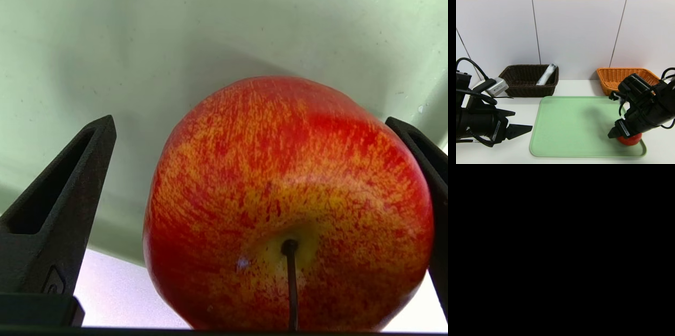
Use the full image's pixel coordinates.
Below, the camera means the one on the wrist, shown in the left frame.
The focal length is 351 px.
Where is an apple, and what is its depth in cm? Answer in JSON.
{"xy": [286, 207], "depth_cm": 7.4}
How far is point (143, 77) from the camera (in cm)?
13.3
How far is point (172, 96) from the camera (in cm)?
13.5
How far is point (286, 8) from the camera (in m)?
0.12
